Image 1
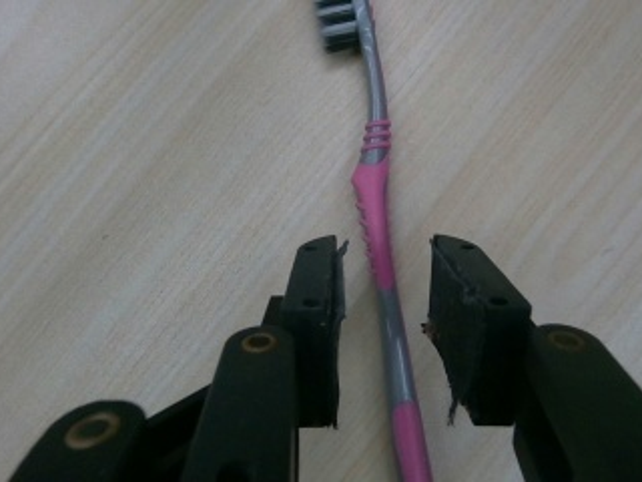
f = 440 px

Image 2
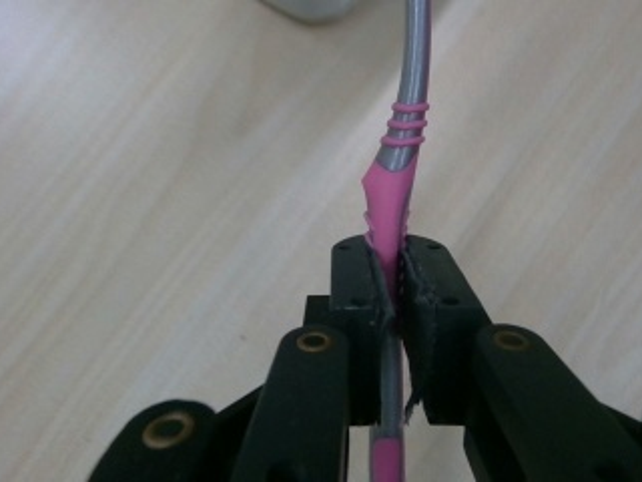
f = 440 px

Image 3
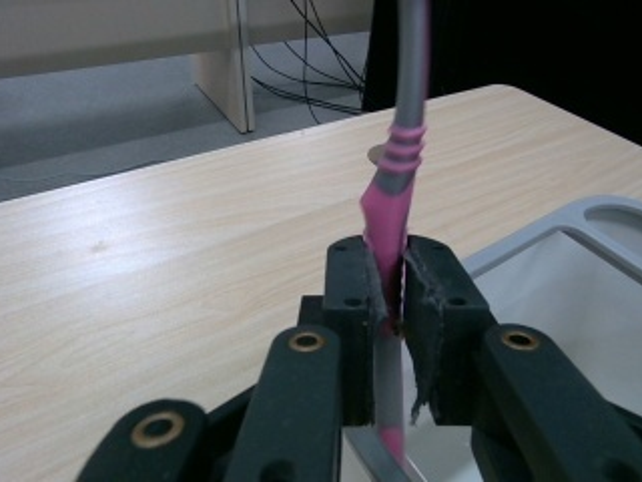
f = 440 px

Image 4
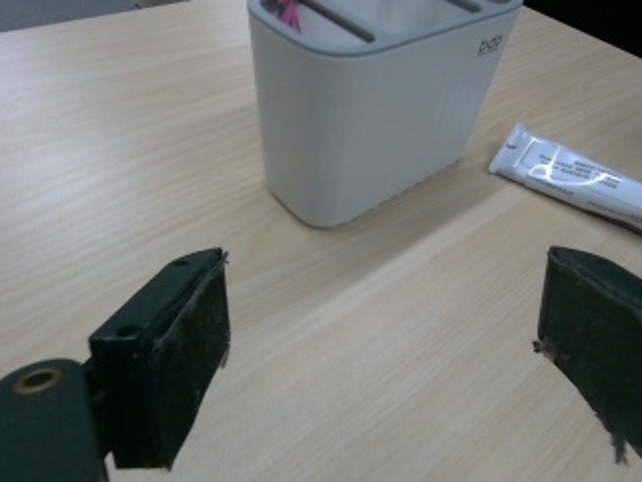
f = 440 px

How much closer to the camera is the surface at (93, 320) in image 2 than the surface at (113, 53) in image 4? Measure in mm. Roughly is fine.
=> 201 mm
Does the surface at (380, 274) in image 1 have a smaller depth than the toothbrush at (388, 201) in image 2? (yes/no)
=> No
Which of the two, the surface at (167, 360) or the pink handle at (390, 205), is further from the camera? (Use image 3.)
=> The surface at (167, 360)
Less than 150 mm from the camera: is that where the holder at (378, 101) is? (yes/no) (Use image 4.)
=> No
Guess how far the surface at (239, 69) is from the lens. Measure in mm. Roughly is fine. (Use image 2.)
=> About 203 mm
